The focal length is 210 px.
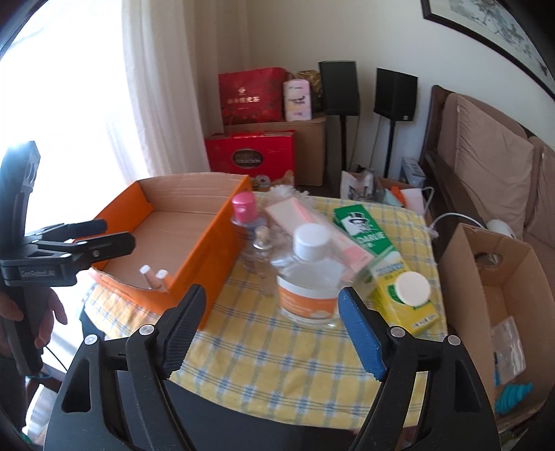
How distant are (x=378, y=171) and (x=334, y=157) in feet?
0.858

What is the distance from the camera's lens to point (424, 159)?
2.670 feet

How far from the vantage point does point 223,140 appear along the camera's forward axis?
68.8 centimetres

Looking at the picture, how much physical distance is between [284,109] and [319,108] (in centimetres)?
18.6

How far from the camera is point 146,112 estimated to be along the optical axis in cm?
38.0

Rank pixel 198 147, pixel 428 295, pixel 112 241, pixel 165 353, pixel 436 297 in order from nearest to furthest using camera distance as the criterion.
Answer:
pixel 165 353, pixel 112 241, pixel 428 295, pixel 436 297, pixel 198 147

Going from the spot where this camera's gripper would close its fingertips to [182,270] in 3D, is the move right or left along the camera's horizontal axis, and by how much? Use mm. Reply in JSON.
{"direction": "left", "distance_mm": 92}

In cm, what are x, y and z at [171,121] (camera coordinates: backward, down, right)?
(-50.8, -31.4, -28.8)

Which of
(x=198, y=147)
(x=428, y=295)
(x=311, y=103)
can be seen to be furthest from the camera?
(x=311, y=103)

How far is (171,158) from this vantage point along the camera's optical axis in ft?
1.829

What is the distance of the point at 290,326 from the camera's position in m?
0.242

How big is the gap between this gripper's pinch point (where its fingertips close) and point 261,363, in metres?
0.138

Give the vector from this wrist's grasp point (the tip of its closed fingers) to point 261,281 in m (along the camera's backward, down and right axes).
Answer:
(-0.171, 0.037, -0.016)

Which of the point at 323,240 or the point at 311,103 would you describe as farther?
the point at 311,103

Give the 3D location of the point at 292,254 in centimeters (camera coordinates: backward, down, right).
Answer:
(-18.0, 2.0, 1.7)

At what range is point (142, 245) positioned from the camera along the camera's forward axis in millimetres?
381

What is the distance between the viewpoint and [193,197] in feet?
1.394

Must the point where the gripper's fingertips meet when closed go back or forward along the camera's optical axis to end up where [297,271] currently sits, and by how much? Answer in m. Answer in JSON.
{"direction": "forward", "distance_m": 0.048}

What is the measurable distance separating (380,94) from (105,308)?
43.93 inches

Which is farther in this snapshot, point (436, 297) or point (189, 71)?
point (189, 71)

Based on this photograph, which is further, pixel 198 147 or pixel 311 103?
pixel 311 103

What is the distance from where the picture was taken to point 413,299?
0.645 feet

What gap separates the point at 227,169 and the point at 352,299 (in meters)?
0.743

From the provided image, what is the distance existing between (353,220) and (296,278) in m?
0.183

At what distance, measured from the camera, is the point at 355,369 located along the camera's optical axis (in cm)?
18.8

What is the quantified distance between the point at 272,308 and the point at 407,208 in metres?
0.668

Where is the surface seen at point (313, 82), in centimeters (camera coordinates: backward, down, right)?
(-72.7, -61.7, 17.4)
